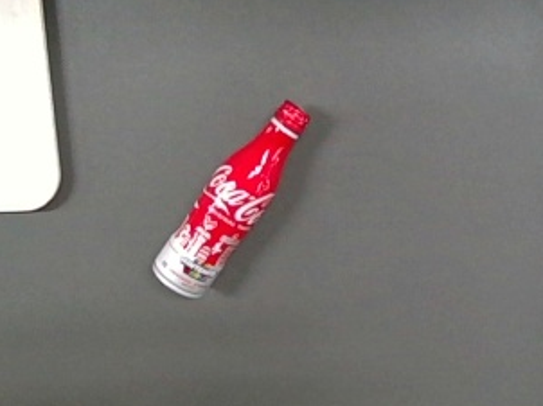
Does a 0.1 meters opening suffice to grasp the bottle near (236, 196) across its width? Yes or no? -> Yes.
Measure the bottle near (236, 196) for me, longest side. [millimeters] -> 191
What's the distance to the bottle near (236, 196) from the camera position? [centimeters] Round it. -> 57
